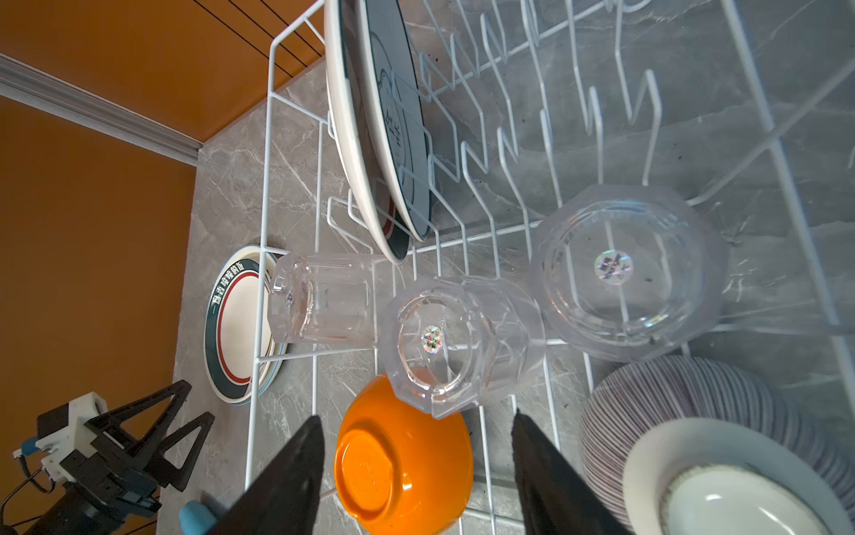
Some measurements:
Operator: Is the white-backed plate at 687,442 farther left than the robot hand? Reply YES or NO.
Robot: NO.
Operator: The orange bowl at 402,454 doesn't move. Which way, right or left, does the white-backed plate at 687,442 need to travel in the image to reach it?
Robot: Left.
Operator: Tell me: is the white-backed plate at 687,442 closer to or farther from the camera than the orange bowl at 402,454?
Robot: Closer.
